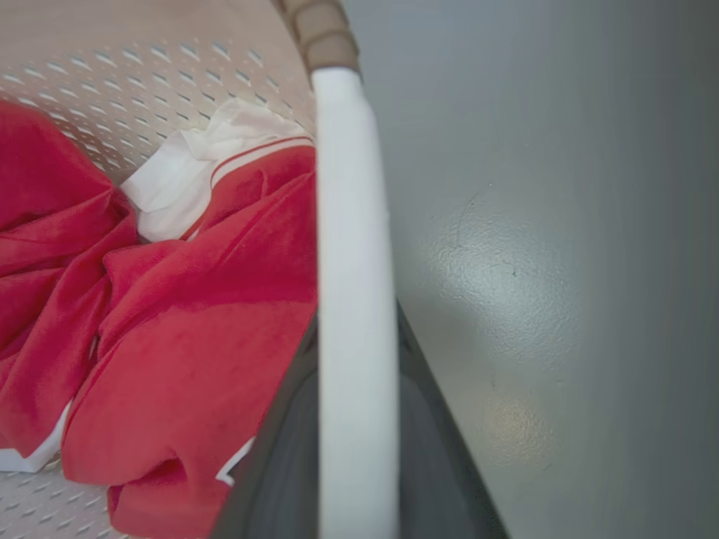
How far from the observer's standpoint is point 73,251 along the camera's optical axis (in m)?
0.179

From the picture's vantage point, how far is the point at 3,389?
0.162m

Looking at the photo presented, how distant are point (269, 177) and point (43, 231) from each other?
114 mm

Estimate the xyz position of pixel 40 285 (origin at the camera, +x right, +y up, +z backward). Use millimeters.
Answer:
(-155, -8, -168)

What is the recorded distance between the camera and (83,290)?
0.601 feet

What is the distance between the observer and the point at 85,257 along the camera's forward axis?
0.590 feet

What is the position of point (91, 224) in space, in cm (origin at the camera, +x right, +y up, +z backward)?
(-13.8, 2.3, -18.0)

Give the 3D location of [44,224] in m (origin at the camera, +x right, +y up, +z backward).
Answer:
(-0.150, 0.022, -0.164)

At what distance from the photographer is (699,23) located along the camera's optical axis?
18.5 cm

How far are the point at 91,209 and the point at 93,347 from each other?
0.072 metres

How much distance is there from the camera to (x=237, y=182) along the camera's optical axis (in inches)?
6.10

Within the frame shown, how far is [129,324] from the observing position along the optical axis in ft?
0.551

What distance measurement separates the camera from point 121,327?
169 millimetres

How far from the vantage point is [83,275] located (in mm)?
181
